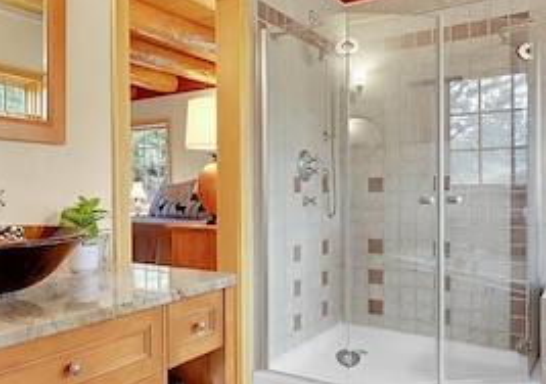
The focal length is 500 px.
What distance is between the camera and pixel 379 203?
3.39m

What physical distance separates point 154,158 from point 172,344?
4.91m

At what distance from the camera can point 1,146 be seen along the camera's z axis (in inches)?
57.0

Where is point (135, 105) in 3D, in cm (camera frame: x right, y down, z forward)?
(-173, -105, 604)

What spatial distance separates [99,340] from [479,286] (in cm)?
273

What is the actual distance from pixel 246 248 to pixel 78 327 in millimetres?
1675

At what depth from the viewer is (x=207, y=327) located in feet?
4.61

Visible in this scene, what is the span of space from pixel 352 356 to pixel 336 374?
8.6 inches

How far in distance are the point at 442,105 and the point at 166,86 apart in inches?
136

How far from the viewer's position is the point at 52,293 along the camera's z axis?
1.17m

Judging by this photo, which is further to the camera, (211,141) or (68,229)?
(211,141)

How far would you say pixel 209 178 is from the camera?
327 cm

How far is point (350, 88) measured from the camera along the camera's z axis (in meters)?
3.19

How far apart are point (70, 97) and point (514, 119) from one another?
8.56 ft

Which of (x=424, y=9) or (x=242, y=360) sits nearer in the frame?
(x=242, y=360)

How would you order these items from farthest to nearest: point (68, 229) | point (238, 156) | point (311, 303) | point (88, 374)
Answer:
point (311, 303) → point (238, 156) → point (68, 229) → point (88, 374)

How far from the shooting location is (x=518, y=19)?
3291 mm

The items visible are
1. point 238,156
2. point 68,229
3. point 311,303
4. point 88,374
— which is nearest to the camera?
point 88,374

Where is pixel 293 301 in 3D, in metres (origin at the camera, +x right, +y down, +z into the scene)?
(0.09, 0.67, 3.03)

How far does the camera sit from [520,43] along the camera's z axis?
3286 mm

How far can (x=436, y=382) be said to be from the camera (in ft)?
8.84

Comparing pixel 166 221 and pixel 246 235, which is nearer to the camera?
pixel 246 235

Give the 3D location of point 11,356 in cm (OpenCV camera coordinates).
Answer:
(-49, 31, 84)
